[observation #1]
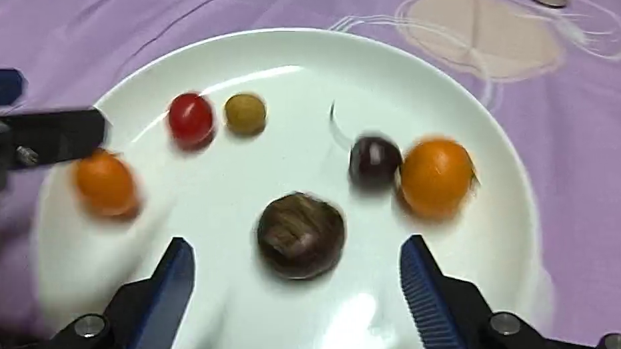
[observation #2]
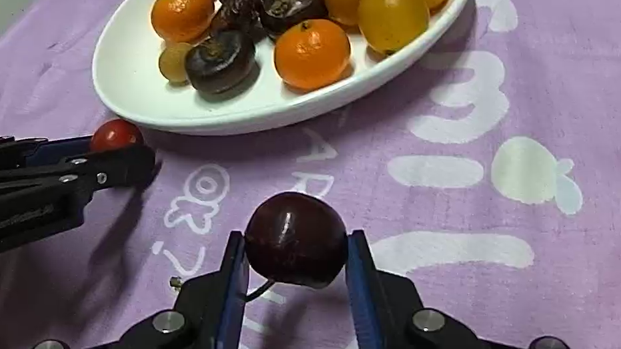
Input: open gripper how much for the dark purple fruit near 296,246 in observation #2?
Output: I'd estimate 0.030 meters.
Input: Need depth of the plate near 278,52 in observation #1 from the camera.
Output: I'd say 0.275 meters.
